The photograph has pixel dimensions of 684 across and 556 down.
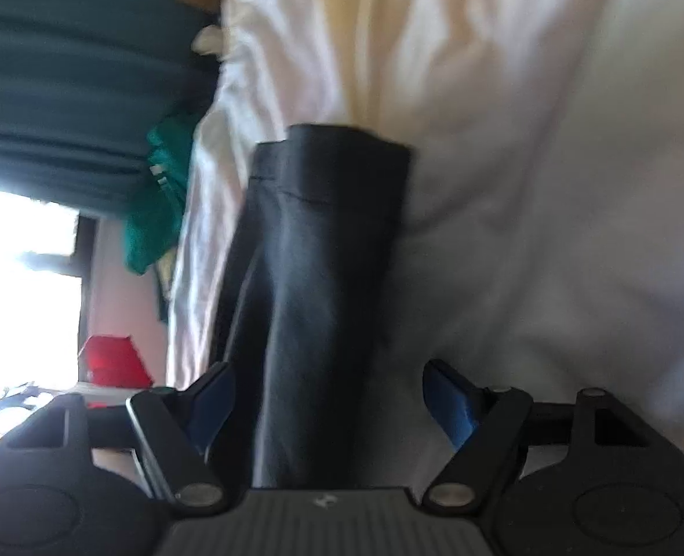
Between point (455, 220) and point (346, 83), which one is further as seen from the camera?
point (346, 83)

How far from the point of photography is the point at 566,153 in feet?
0.387

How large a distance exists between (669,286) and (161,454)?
119 mm

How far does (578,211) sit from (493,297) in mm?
40

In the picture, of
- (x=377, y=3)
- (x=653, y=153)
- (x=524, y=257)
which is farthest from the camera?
(x=377, y=3)

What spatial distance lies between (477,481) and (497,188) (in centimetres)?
10.5

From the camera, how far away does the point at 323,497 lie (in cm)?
5.8

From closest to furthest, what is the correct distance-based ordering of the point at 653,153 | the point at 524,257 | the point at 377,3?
1. the point at 653,153
2. the point at 524,257
3. the point at 377,3

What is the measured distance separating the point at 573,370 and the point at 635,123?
0.074 meters

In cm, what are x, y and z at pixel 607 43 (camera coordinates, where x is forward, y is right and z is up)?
(10.4, 8.5, 7.4)

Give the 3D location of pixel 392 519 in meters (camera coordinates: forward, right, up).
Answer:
(0.053, 0.007, -0.033)

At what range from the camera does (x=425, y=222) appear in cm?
16.1

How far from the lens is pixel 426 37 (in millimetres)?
175

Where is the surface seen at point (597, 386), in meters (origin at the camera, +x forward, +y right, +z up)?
(0.103, 0.072, -0.030)

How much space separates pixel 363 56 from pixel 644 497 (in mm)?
233

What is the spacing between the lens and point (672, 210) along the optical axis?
8.6 centimetres

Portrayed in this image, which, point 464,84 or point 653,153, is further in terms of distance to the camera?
point 464,84

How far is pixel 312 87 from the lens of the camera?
0.257m

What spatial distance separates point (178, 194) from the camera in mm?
1155

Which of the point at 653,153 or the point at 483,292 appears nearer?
the point at 653,153

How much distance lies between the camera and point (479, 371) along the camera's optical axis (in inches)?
5.38

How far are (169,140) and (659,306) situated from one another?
1.272 m

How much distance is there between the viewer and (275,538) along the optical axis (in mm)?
49
